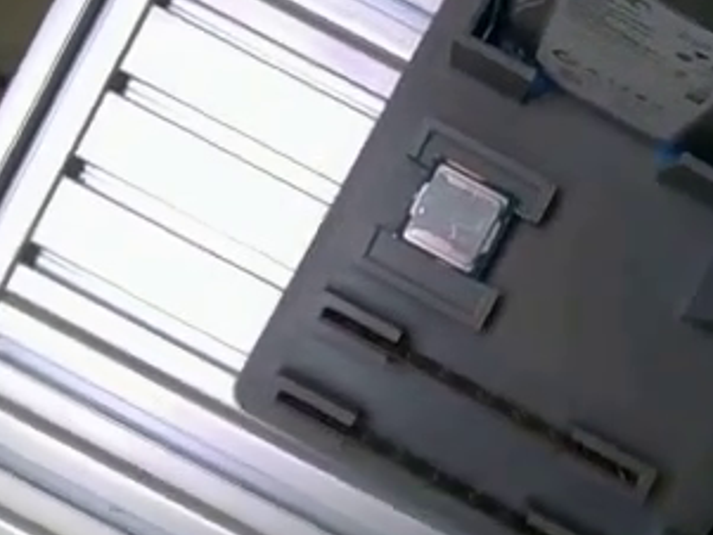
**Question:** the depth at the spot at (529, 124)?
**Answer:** 0.366 m

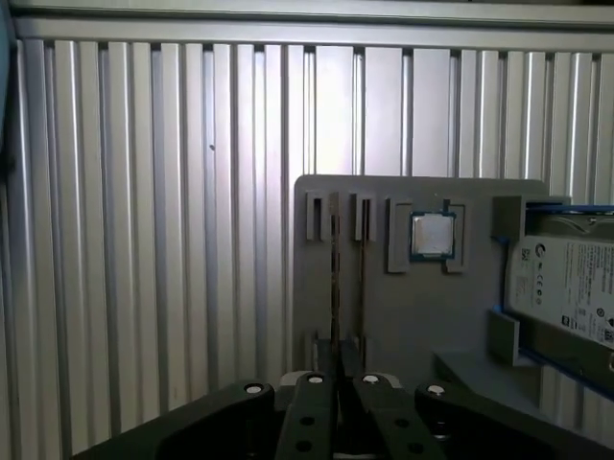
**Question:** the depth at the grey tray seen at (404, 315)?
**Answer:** 0.304 m

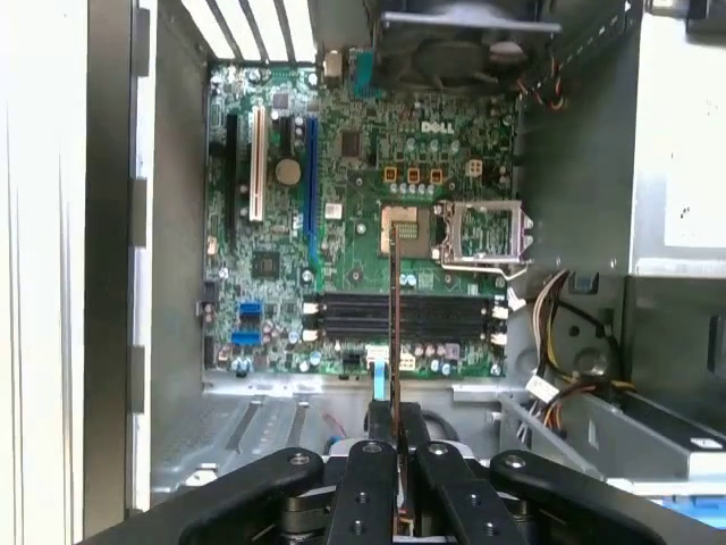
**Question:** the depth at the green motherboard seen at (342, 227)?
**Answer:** 0.361 m

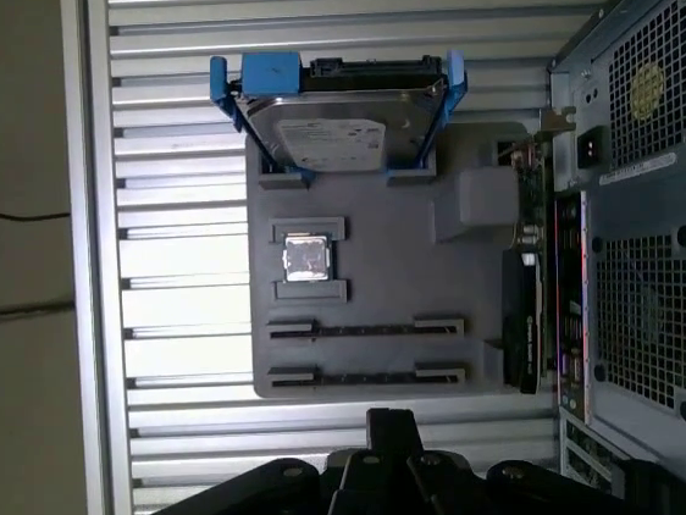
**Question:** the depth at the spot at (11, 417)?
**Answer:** 1.183 m

